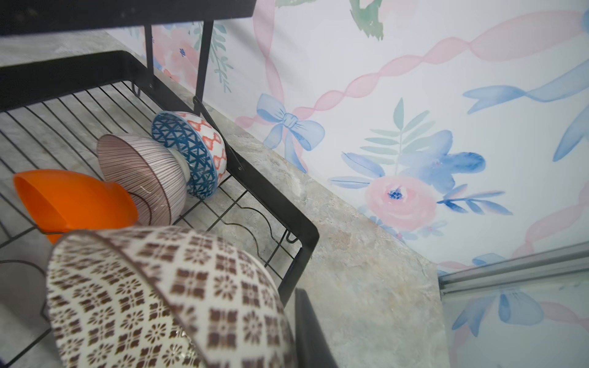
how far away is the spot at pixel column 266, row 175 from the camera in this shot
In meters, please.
It's roughly 0.408 meters from the lens.
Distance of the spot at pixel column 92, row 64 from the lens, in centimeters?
The depth is 29.9 centimeters.
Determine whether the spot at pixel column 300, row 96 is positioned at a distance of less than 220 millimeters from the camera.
nope
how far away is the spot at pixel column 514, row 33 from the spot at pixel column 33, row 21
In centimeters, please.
Around 40.2 centimeters, point to point.
